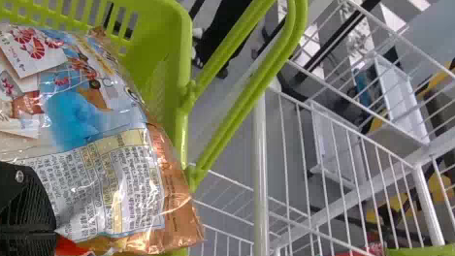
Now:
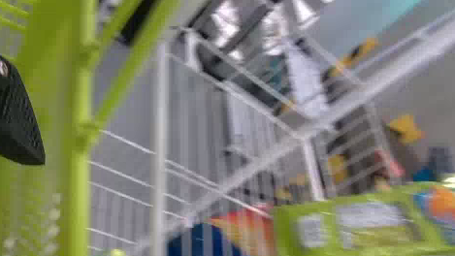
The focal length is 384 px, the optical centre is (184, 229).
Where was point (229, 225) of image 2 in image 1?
out of view
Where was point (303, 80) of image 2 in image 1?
[396, 94]
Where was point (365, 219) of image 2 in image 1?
out of view
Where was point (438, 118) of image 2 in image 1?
out of view
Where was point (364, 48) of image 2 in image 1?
out of view
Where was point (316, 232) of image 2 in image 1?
out of view
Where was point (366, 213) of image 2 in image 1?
out of view
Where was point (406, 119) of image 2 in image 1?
out of view
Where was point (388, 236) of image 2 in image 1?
out of view
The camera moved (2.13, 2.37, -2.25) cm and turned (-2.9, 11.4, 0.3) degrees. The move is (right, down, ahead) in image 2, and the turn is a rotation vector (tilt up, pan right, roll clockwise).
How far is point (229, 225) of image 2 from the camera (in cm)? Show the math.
Same point in image 1: out of view, so can't triangulate
Depth by eye ≈ 41.2 cm
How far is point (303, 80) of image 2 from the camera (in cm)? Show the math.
Same point in image 1: (396, 94)
Lens distortion: small
Corrected for the turn = (396, 94) rotated by (2.9, -11.4, -0.3) degrees = (307, 83)
Shift in x = 307 − 303 = 4 px, too small to triangulate
Depth by eye ≈ 191.5 cm
